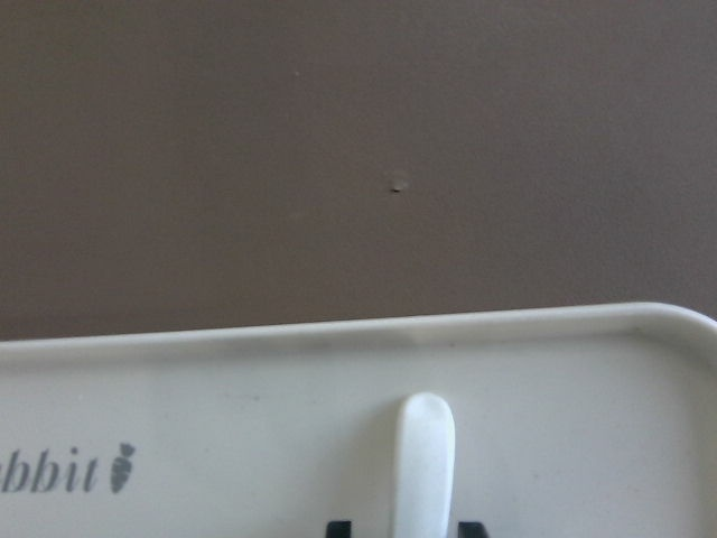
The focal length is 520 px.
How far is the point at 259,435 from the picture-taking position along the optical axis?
0.549 ft

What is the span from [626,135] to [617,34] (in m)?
0.031

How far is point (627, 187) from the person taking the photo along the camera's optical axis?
15.5cm

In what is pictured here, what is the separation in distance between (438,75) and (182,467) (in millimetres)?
152

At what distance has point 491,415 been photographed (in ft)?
0.514

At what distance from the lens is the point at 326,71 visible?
0.169 metres

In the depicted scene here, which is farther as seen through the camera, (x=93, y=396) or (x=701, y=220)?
(x=93, y=396)

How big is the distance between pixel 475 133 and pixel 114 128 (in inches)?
4.84

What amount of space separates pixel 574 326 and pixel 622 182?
0.046 metres

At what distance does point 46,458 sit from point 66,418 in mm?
16

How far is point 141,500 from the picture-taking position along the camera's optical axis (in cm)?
17.2

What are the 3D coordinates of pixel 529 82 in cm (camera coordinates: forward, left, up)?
(15.9, -5.2, 5.7)

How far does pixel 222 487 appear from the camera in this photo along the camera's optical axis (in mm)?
168

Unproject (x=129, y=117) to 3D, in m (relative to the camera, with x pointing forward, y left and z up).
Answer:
(0.179, 0.080, 0.052)

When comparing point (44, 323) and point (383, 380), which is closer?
point (383, 380)

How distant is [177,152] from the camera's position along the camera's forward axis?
176 mm

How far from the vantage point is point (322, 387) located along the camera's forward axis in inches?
6.48

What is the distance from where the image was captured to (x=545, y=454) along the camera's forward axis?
15.4 cm

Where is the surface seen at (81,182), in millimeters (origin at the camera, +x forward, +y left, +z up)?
(182, 98, 30)

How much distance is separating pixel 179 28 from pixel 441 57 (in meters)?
0.090
